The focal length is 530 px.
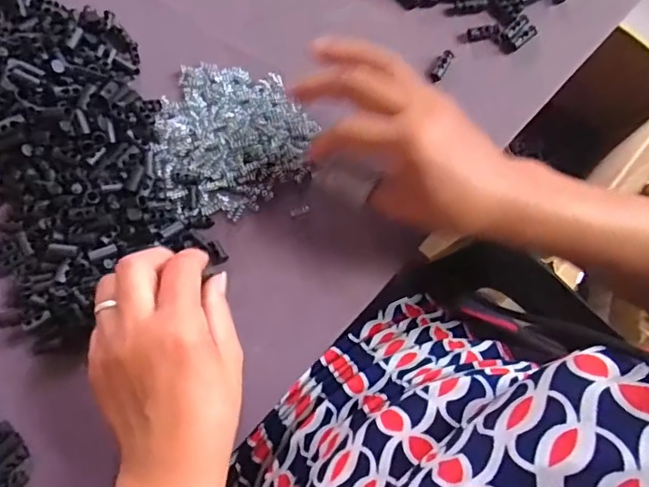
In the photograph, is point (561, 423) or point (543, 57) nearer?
point (561, 423)

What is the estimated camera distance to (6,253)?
35.8 centimetres

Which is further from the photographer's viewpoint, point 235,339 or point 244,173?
point 244,173

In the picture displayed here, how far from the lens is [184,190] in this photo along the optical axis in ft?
1.218

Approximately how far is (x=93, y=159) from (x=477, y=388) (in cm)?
28.9

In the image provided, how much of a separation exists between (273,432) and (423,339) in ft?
0.430

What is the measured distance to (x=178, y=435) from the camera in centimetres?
27.8

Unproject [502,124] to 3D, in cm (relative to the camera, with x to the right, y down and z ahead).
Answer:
(14.3, -9.5, 42.4)

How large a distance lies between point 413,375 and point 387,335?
57 millimetres

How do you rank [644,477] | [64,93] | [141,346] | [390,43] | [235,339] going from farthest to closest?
[390,43] → [64,93] → [235,339] → [141,346] → [644,477]

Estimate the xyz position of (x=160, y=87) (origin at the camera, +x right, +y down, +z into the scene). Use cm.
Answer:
(-12.1, -11.5, 39.1)

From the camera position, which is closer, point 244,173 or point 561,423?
point 561,423

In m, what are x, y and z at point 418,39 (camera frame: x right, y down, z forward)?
(0.073, -0.158, 0.410)

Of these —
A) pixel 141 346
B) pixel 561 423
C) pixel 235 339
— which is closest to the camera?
pixel 561 423

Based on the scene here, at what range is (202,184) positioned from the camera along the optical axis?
37.2cm

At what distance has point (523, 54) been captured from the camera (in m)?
0.413

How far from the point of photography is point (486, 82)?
426 millimetres

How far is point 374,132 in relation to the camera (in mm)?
302

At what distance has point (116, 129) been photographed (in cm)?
37.2

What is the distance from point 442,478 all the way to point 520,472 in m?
0.035

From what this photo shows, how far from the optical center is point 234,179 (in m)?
0.375

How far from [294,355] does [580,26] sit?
1.105ft

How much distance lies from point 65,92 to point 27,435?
0.226m
